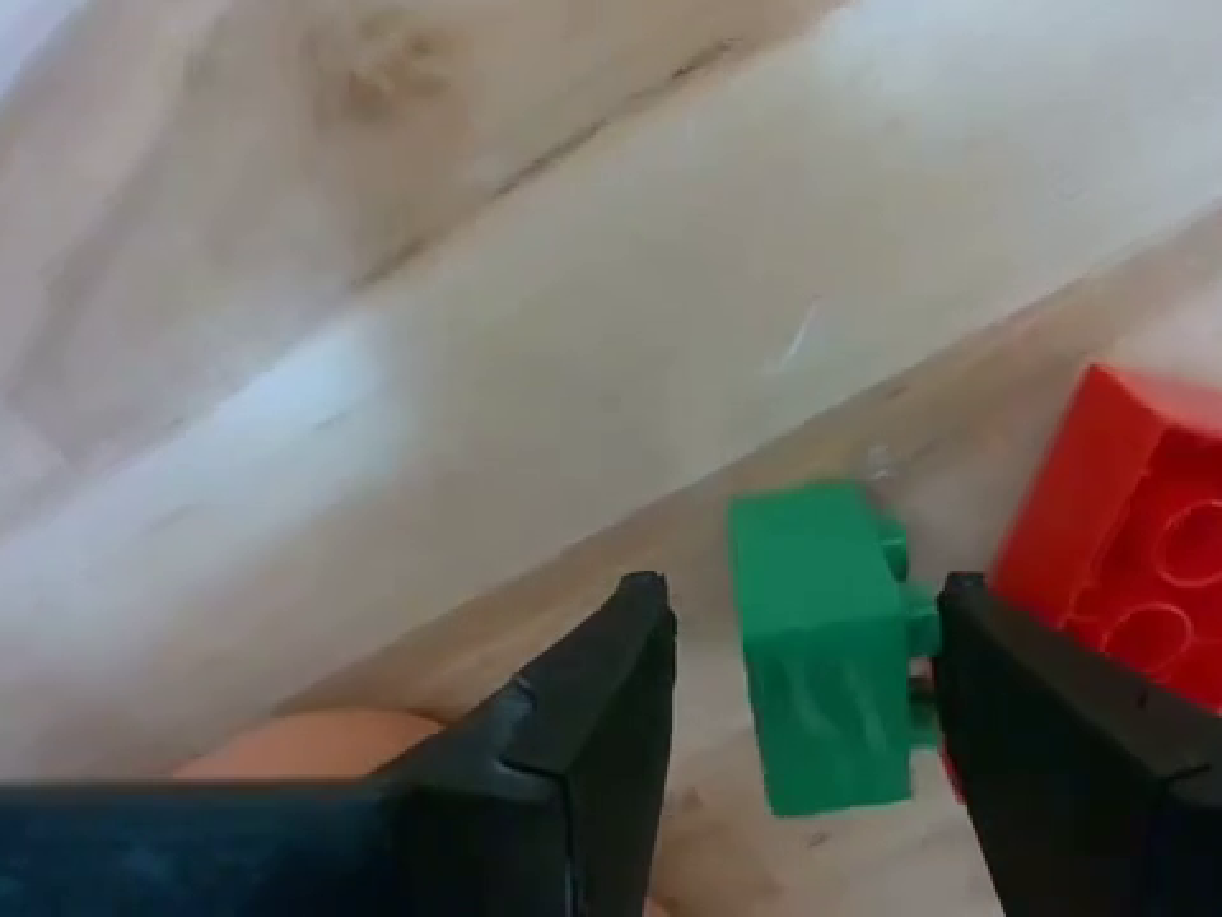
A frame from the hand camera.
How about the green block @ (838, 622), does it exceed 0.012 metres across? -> Yep.
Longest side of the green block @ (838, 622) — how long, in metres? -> 0.04 metres.
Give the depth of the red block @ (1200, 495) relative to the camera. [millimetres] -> 99 millimetres.
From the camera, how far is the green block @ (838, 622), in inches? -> 4 inches.
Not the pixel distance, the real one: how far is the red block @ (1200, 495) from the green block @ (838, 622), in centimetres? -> 5 centimetres.
